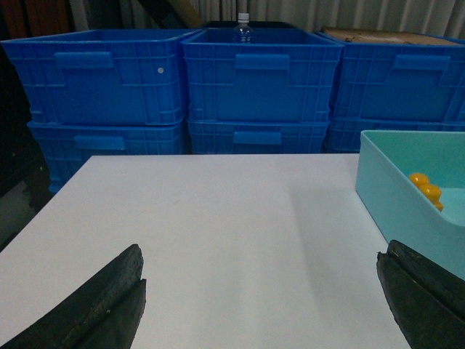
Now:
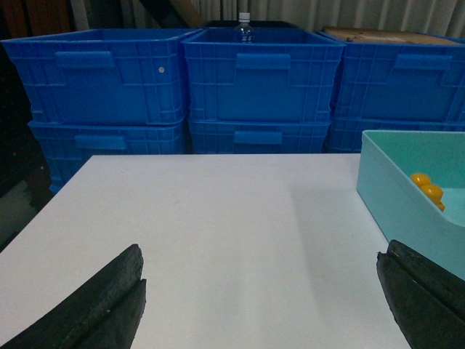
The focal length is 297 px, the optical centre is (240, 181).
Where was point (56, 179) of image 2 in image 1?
[55, 179]
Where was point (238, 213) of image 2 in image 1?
[238, 213]
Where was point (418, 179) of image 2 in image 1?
[417, 179]
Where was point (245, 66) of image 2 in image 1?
[244, 66]
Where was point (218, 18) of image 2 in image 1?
[217, 19]
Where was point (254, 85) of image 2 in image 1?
[253, 85]
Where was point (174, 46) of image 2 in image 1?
[173, 46]
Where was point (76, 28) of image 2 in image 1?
[75, 29]
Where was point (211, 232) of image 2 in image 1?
[210, 232]
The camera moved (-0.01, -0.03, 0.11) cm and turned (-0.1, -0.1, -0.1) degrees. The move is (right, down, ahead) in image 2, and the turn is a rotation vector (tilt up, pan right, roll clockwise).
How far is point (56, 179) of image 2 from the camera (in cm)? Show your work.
In image 1: (55, 179)
Lens distortion: small
Corrected for the turn = (55, 179) rotated by (0.1, 0.1, 0.1) degrees = (56, 178)
Parallax in y = 178 - 179 = -1 px, too small to triangulate
Estimated depth ≈ 67.4 cm
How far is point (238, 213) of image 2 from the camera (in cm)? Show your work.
In image 1: (238, 213)
Lens distortion: small
Corrected for the turn = (238, 213) rotated by (0.1, 0.1, 0.1) degrees = (238, 212)
Parallax in y = 212 - 213 = -1 px, too small to triangulate
Estimated depth ≈ 44.8 cm
